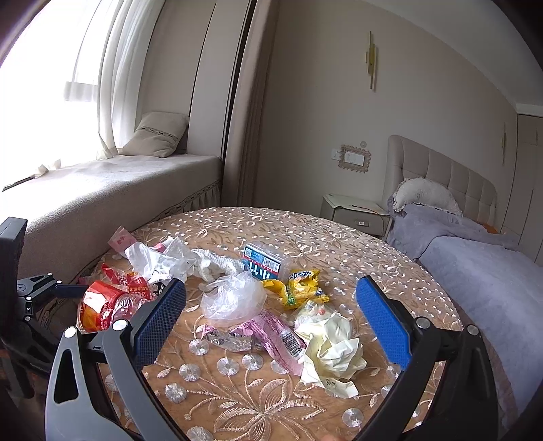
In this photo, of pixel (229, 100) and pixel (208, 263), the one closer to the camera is pixel (208, 263).
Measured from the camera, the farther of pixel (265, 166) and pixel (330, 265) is pixel (265, 166).
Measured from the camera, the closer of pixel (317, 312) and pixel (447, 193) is pixel (317, 312).
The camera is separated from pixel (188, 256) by 30.9 centimetres.
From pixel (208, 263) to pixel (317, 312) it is 18.0 centimetres.
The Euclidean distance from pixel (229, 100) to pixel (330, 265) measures 111.0 centimetres.
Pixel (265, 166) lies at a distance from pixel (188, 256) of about 139.2 centimetres.
